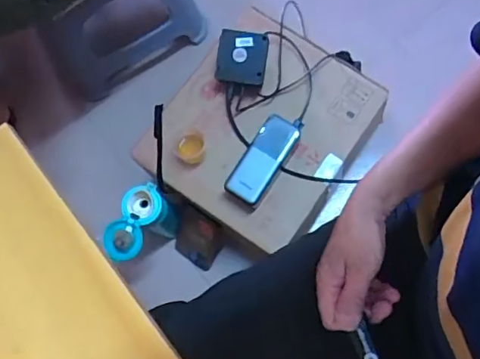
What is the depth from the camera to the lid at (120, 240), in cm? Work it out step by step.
Edges: (122, 219), (122, 262)
Real span across the view: about 6.6 cm
Span in pixels = 262 - 219 = 43 px
Focal length: about 520 px
Depth = focal length * real span / span in pixels = 520 * 6.6 / 43 = 79.8 cm
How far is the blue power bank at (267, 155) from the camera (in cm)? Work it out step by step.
Edges: (297, 121), (244, 203)
Real span across the view: about 14.2 cm
Span in pixels = sqrt((297 - 244)^2 + (203 - 121)^2) = 98 px
Depth = focal length * real span / span in pixels = 520 * 14.2 / 98 = 75.3 cm
